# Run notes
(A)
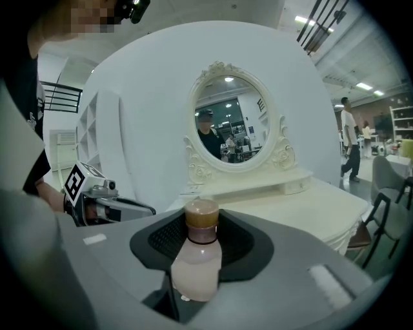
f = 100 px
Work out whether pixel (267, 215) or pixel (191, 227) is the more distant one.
pixel (267, 215)
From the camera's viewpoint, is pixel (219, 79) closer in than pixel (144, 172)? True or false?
true
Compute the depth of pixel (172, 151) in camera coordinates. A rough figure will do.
~654 mm
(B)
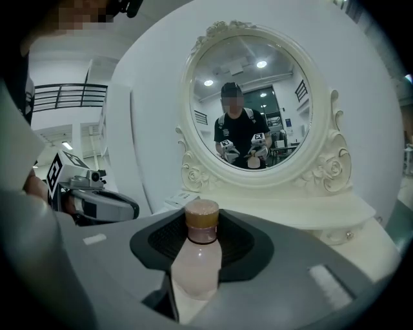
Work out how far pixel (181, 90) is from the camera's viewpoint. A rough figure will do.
~377 mm
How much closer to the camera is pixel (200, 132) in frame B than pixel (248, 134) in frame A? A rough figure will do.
142 mm
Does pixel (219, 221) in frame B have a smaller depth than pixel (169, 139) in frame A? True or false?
true
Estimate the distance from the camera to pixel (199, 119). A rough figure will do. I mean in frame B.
~393 mm
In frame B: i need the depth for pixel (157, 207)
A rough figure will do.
~812 mm
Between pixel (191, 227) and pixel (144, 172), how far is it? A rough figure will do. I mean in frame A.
~840 mm
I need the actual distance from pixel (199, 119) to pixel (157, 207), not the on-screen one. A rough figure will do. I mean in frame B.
~845 mm
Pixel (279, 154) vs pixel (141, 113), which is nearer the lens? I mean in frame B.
pixel (279, 154)
